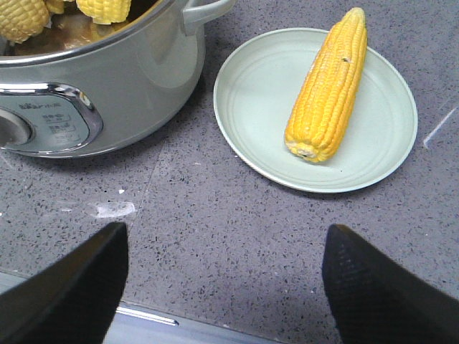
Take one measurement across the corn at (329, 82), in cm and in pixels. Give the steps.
Real span ≈ 4.7 cm
Endpoints: (307, 75), (355, 92)
Span in pixels = √((355 − 307)² + (92 − 75)²) = 51 px
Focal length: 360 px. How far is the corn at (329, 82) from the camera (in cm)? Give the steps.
Depth = focal length × real span / span in pixels = 360 × 4.7 / 51 = 33.2 cm
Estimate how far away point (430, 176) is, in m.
0.343
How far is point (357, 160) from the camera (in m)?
0.337
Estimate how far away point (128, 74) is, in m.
0.254
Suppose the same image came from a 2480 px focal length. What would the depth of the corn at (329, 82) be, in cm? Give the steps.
Depth = focal length × real span / span in pixels = 2480 × 4.7 / 51 = 228.5 cm
